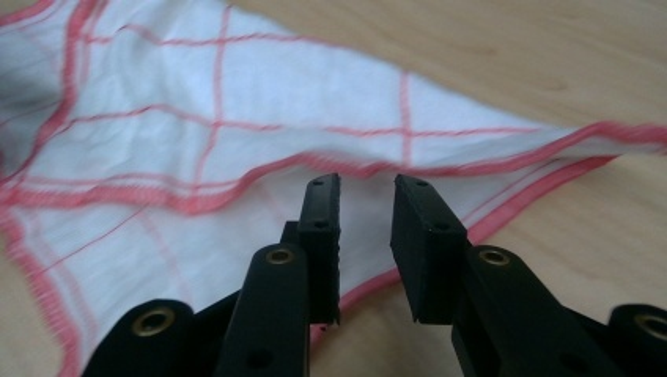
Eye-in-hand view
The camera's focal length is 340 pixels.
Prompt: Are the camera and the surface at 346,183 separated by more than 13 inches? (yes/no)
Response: no

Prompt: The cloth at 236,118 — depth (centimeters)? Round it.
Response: About 17 centimeters from the camera.

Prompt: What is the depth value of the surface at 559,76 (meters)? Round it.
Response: It's 0.19 meters away.

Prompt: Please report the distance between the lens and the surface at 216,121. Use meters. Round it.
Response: 0.17 meters.

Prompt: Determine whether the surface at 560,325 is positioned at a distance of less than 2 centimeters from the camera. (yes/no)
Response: no

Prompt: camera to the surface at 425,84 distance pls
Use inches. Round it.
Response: About 7 inches.

